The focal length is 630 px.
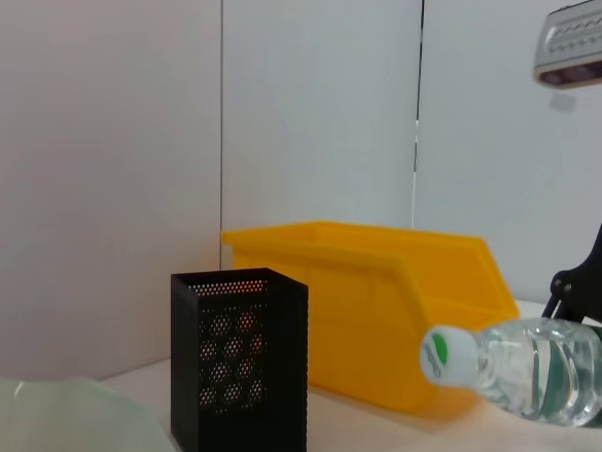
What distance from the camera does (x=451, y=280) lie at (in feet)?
1.779

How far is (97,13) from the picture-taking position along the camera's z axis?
18.93 inches

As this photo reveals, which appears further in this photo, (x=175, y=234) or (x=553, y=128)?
(x=553, y=128)

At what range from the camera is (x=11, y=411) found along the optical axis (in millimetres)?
359

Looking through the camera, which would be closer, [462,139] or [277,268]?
[277,268]

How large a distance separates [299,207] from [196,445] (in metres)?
0.374

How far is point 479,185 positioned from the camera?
864 mm

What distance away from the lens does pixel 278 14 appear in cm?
65.2

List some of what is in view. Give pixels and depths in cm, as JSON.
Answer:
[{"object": "pen holder", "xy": [239, 376], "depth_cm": 36.9}, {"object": "trash can", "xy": [381, 324], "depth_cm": 45.0}]

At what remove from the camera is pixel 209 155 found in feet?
1.916

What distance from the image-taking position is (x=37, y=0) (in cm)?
44.2

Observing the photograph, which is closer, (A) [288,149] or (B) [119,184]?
(B) [119,184]

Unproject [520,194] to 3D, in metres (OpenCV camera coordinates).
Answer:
(0.288, -0.042, 0.834)

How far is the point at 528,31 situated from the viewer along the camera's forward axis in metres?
0.822

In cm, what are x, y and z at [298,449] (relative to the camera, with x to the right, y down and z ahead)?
(-0.1, 13.8, 39.0)

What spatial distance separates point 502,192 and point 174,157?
48.2 centimetres

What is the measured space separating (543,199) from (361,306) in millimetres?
457

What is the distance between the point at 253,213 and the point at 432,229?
0.356 metres
